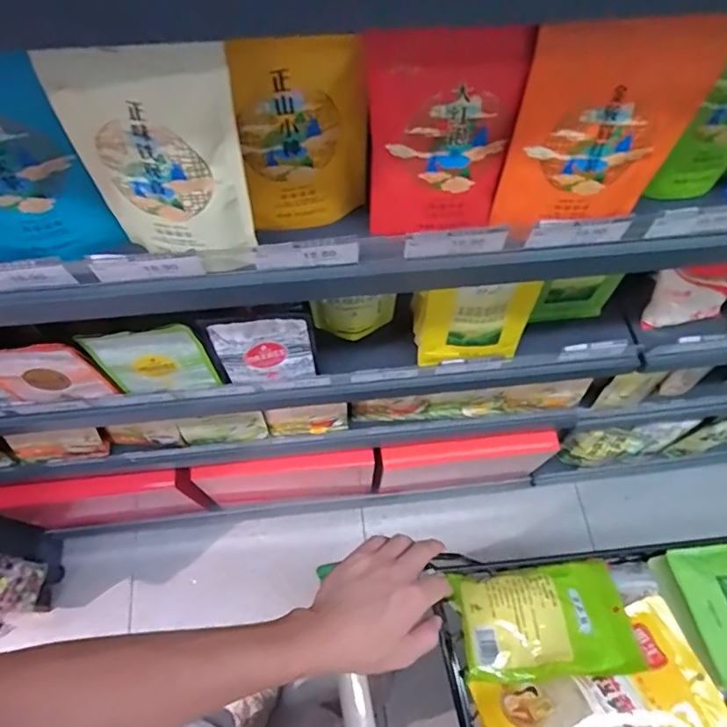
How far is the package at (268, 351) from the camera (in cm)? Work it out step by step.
Edge pixels: (216, 354), (311, 345)
Real span ≈ 12.8 cm
Apparent span = √((311 - 216)² + (354 - 345)²) = 95 px
Focal length ≈ 520 px
Depth = focal length × real span / apparent span = 520 × 12.8 / 95 = 70.1 cm
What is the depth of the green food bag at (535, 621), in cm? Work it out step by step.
Edge pixels: (462, 633), (628, 616)
Real span ≈ 18.1 cm
Apparent span = √((628 - 462)² + (633 - 616)²) = 167 px
Depth = focal length × real span / apparent span = 520 × 18.1 / 167 = 56.4 cm
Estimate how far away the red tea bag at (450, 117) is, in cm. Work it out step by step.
Edge pixels: (450, 27), (450, 228)
Real span ≈ 17.5 cm
Apparent span = 228 - 27 = 201 px
Depth = focal length × real span / apparent span = 520 × 17.5 / 201 = 45.3 cm
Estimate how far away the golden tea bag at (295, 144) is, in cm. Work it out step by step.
Edge pixels: (295, 36), (295, 229)
Real span ≈ 17.1 cm
Apparent span = 229 - 36 = 193 px
Depth = focal length × real span / apparent span = 520 × 17.1 / 193 = 46.1 cm
